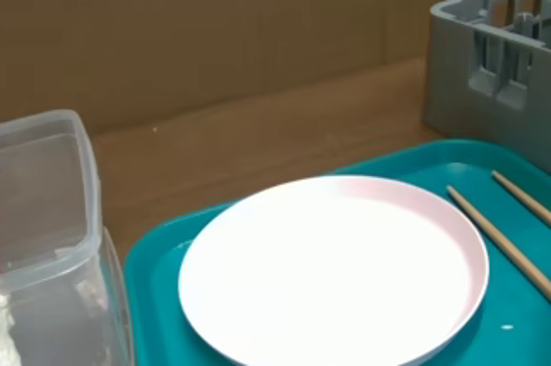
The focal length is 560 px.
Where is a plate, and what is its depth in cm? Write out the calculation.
Position in the image: (336, 274)
Opposite edges: (180, 282), (486, 282)
Apparent size = 486 − 180 = 306 px
Actual size ≈ 18.3 cm
Distance from the camera = focal length × actual size ÷ apparent size = 560 × 18.3 ÷ 306 = 33.5 cm
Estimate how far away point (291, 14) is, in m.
0.593
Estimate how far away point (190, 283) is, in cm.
34.8
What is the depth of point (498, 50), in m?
0.416
